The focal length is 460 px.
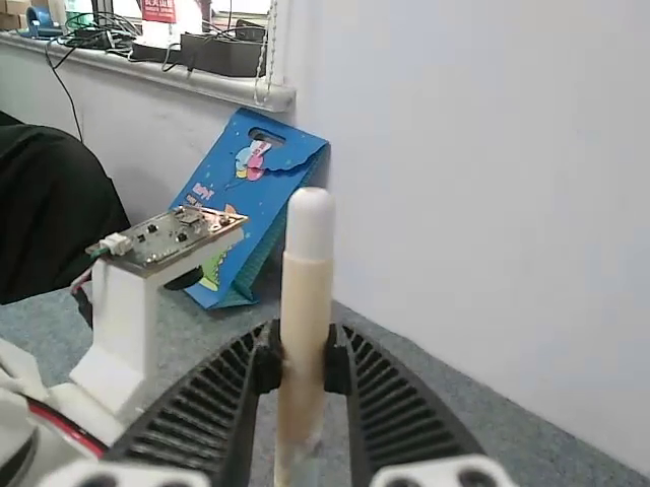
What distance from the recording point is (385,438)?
3.33 inches

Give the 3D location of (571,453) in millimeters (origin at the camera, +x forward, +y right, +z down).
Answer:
(436, 225, 199)

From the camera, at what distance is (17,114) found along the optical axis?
4.130ft

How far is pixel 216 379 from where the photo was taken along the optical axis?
100 mm

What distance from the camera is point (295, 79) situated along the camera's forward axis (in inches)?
23.60

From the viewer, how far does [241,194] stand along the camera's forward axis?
23.96 inches

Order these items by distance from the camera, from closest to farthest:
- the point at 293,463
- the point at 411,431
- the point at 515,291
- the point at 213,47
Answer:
1. the point at 411,431
2. the point at 293,463
3. the point at 515,291
4. the point at 213,47

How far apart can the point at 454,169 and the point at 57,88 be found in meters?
0.99

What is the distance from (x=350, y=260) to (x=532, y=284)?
0.23 metres

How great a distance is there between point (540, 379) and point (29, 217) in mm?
744

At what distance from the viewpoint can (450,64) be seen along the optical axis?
0.46 metres

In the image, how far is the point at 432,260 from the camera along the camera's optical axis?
52.1 centimetres

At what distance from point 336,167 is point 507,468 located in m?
0.38

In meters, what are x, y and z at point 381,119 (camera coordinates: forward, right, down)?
(0.526, 0.054, -0.144)

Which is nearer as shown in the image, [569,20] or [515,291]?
[569,20]

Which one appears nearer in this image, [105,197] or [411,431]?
[411,431]

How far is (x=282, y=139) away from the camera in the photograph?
60.8cm

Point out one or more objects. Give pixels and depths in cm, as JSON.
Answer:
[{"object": "cream-coloured plastic pen", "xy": [306, 294], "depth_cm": 11.7}, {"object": "blue paper gift bag", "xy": [249, 203], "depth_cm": 59.7}]
